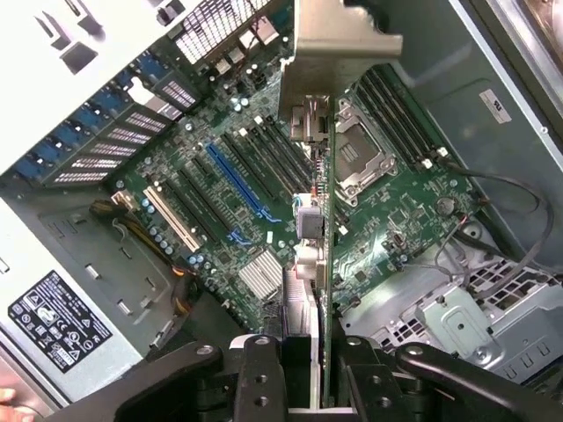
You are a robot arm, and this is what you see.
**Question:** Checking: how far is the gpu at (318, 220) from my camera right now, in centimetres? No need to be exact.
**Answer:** 13 centimetres

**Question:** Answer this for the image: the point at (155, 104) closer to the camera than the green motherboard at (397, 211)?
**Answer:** yes

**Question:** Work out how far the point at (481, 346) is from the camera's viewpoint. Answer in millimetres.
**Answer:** 330 millimetres

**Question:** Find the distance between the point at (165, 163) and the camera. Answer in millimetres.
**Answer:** 384 millimetres

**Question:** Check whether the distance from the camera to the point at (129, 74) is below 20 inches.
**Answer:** yes

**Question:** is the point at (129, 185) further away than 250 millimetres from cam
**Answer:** yes

